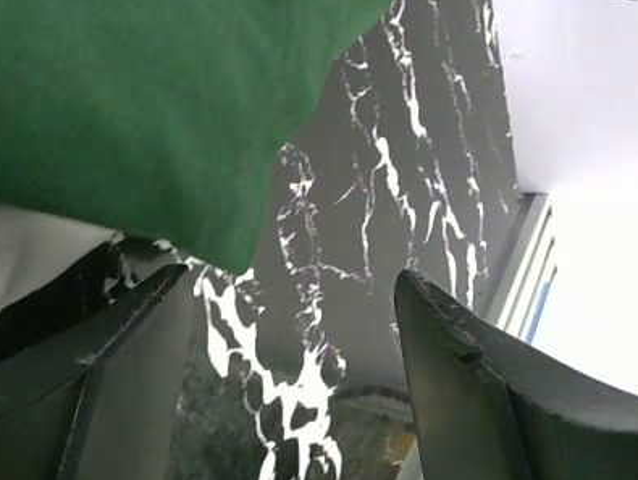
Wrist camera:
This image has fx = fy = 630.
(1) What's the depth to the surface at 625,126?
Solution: 16.9 in
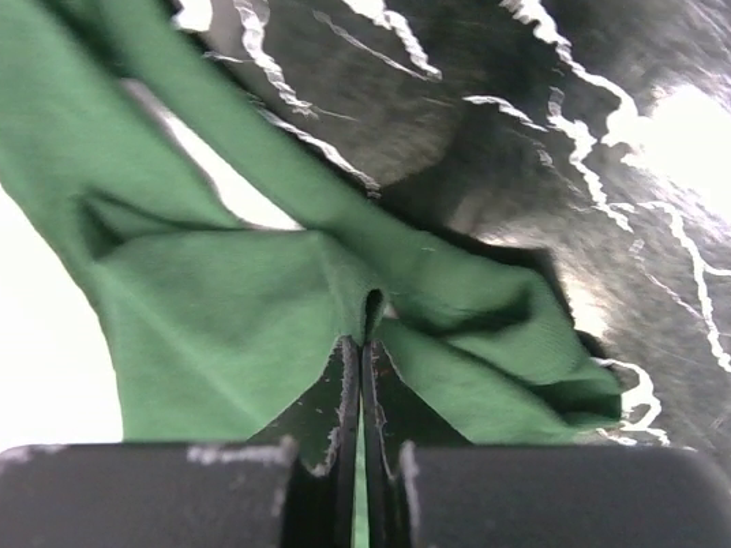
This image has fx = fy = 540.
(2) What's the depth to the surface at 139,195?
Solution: 7.0 in
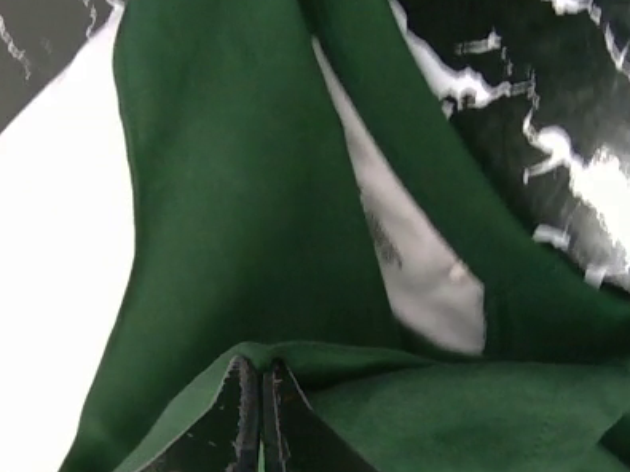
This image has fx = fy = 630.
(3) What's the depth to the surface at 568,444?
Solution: 7.4 in
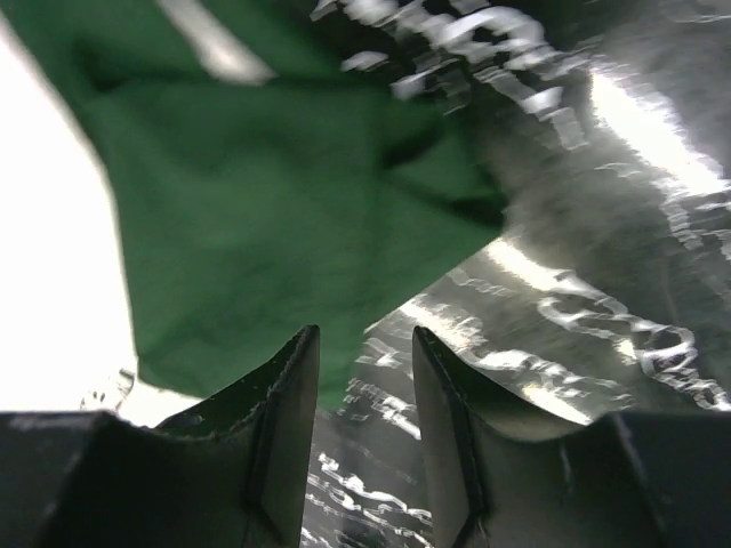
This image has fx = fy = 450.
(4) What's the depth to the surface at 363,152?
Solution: 7.1 in
